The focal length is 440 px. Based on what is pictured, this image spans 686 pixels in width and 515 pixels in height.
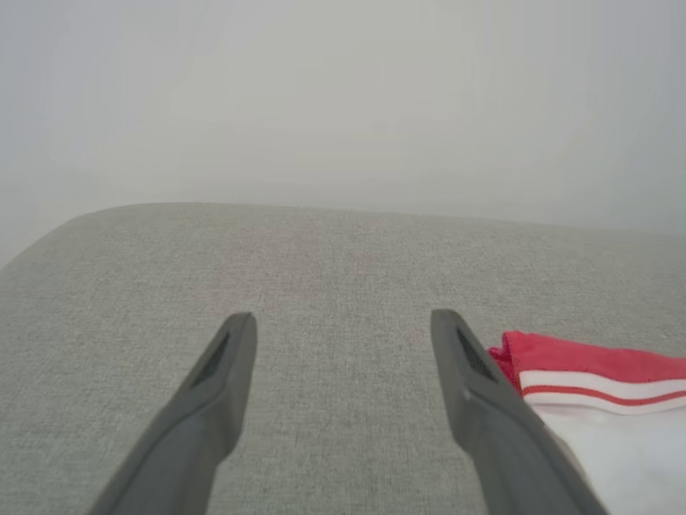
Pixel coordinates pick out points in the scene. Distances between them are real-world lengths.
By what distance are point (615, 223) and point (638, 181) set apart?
0.07m

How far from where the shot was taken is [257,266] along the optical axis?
0.32m

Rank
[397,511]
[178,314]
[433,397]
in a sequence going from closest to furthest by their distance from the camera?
[397,511] < [433,397] < [178,314]

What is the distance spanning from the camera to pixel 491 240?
1.187 feet

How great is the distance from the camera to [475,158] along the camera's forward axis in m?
0.58

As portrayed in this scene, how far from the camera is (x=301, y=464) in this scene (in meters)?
0.19

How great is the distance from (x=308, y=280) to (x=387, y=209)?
339 mm

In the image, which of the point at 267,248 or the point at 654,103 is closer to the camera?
the point at 267,248

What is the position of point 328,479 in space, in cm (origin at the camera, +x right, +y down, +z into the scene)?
(-0.6, 9.5, 18.1)

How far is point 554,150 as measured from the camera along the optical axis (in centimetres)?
57.6

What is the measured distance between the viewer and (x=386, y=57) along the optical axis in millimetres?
525

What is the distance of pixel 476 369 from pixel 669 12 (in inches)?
24.14

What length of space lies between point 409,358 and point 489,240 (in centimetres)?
16.5

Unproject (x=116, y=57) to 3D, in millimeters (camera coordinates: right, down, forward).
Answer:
(-269, -237, 531)

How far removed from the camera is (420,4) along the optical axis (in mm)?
496

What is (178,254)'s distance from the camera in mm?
336

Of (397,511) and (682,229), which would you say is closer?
(397,511)

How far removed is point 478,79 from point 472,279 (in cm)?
33.3

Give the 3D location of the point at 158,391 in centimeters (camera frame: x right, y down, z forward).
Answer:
(-9.4, 6.8, 22.0)

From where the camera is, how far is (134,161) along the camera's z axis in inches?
23.41

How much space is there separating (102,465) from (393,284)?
193 millimetres

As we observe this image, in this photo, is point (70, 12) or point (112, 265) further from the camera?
point (70, 12)

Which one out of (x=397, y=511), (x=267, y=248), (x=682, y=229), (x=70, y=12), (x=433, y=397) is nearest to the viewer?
(x=397, y=511)
